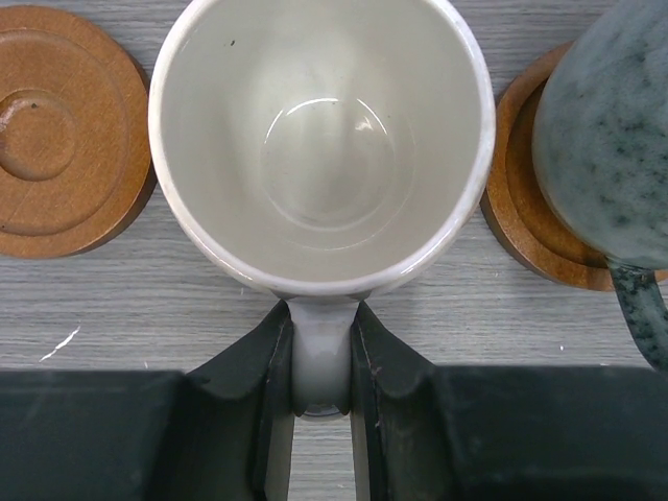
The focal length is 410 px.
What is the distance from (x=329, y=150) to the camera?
16.0cm

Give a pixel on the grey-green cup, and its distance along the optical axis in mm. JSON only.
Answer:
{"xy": [611, 136], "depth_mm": 111}

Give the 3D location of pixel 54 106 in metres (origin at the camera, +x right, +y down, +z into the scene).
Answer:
(-0.123, -0.066, 0.182)

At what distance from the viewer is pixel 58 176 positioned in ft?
0.59

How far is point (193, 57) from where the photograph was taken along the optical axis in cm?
10.6

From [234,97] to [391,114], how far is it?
0.177 feet

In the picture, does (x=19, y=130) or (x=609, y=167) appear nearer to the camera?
(x=609, y=167)

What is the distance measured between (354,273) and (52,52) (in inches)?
6.87

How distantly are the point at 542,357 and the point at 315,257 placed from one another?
0.12 meters

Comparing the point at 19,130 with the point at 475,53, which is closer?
the point at 475,53

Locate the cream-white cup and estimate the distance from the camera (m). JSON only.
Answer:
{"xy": [321, 146], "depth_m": 0.159}

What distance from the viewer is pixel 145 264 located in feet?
0.62

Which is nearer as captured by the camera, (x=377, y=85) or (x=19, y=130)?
(x=377, y=85)

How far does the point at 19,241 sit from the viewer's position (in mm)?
180

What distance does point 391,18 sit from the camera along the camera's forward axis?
11.2 cm

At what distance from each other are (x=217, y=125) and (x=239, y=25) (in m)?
0.03

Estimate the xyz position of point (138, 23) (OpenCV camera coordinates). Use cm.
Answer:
(-8.6, -10.5, 18.5)

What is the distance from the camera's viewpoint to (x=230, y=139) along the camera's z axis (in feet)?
0.43

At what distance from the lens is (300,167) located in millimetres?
160
